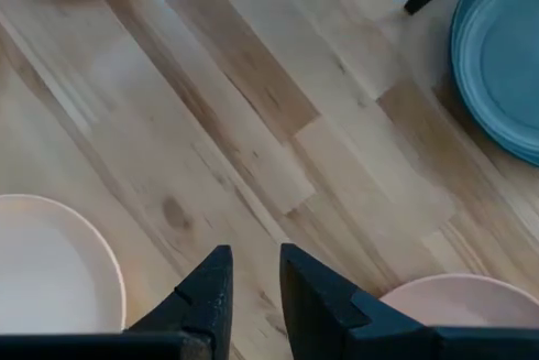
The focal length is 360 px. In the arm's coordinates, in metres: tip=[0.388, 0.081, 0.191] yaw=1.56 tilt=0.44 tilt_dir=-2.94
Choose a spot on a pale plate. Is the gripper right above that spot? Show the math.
Pale plate: pixel (14, 274)
Spot straight below the gripper: (257, 236)
Gap right in the picture ≈ -0.213 m
Gap up in the picture ≈ -0.035 m
Picture right, in the arm's axes = (cos(yaw), sin(yaw)) = (cos(1.56), sin(1.56)) = (0.011, 1.000)
Picture up, in the arm's axes = (-sin(yaw), cos(yaw)) = (-1.000, 0.011)
Move = gap right × picture right + gap up × picture up = -0.213 × (0.011, 1.000) + (-0.035) × (-1.000, 0.011) = (0.033, -0.213) m
New position = tip + move = (0.388, 0.081) + (0.033, -0.213) = (0.421, -0.132) m
Distance to move = √(0.033² + (-0.213)²) = 0.216 m
Lined up (within 0.02 m)? 0.216 ≥ 0.02, so no
